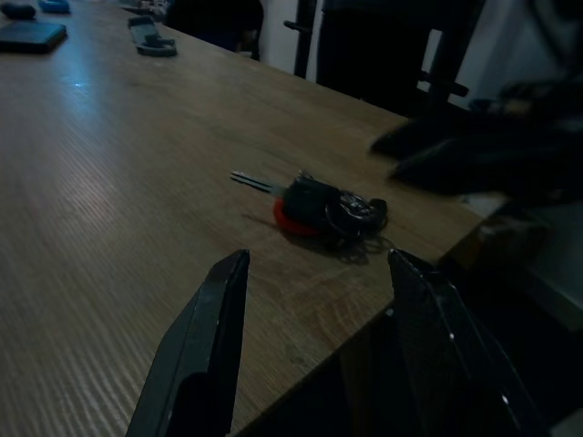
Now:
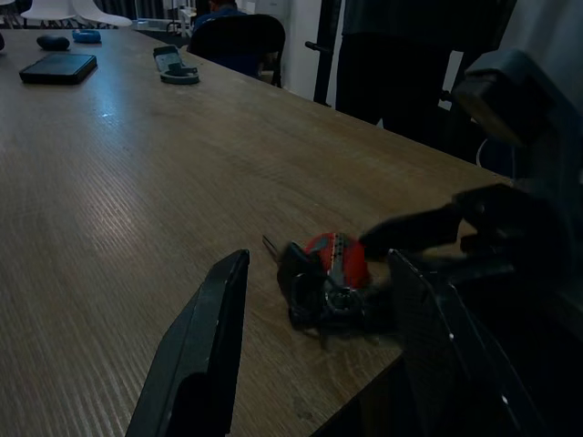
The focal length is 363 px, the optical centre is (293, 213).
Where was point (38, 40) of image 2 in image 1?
[2, 7]
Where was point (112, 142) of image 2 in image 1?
[89, 111]
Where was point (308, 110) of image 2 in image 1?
[289, 83]
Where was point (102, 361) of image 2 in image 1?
[92, 316]
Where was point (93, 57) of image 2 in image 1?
[62, 27]
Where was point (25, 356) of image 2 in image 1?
[11, 313]
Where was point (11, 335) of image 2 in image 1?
out of view
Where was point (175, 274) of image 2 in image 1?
[162, 235]
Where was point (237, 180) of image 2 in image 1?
[220, 148]
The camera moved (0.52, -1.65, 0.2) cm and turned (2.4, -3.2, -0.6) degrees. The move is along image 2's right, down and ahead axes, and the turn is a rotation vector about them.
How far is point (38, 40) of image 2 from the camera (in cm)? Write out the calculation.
Same point in image 1: (2, 7)
Lens distortion: small
With the camera's turn undone = (2, 7) rotated by (-2.4, 3.2, 0.6) degrees = (42, 32)
Shift in y = 32 − 40 = -8 px, too small to triangulate
Estimated depth ≈ 73.3 cm
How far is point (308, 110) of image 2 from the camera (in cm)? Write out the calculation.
Same point in image 1: (289, 83)
Lens distortion: small
With the camera's turn undone = (289, 83) rotated by (-2.4, 3.2, 0.6) degrees = (310, 100)
Shift in y = 100 − 110 = -10 px
Pixels from centre = 100 − 213 = -113 px
Depth = (focal length × move down − pixels from centre × move ahead) / shift = (363 × (-1.65) − (-113) × 0.2) / (-10) = (-598.95 − (-22.6)) / (-10) = -576.35 / (-10) = 57.6 cm
